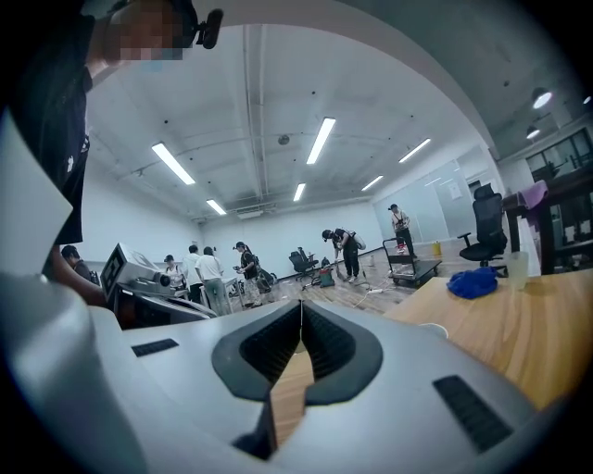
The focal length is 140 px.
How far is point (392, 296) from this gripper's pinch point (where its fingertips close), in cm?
238.3

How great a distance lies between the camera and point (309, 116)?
2.418m

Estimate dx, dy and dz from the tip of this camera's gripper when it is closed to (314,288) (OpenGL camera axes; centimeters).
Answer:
(40.3, -138.2, -334.8)

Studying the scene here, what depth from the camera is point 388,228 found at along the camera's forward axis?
5.873 meters

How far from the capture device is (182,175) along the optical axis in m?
2.028

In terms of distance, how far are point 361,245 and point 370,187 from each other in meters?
4.229

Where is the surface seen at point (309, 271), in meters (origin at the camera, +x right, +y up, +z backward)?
(0.398, -1.576, -5.527)

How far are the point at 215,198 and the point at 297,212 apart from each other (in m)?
3.272

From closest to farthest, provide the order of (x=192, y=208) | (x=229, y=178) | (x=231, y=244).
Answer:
1. (x=229, y=178)
2. (x=192, y=208)
3. (x=231, y=244)

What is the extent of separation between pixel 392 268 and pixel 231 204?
544.0 cm

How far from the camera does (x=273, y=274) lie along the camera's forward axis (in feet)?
17.559

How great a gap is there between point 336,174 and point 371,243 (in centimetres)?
359.5

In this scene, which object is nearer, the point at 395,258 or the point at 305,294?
the point at 395,258

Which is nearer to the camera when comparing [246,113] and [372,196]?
[246,113]

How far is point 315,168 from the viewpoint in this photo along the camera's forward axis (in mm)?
4522

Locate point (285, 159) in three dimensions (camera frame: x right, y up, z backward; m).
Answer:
(-0.377, 2.070, -3.696)

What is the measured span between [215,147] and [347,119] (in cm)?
302.4

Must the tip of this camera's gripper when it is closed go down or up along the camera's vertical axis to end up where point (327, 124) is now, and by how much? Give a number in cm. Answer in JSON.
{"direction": "up", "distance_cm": 174.9}

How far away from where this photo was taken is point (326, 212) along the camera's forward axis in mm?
6159

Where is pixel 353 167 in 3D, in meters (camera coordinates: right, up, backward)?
(2.084, 2.524, -4.904)

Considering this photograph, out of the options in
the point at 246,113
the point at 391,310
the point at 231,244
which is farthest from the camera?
the point at 231,244

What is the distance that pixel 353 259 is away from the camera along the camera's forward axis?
3367 mm

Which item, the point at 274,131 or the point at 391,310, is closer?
the point at 391,310

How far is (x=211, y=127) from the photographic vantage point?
1892 mm

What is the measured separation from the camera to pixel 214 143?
6.170 feet

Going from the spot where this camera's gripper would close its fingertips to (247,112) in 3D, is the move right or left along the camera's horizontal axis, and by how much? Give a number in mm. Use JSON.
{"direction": "left", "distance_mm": 850}

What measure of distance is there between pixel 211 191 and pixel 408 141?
6623 millimetres
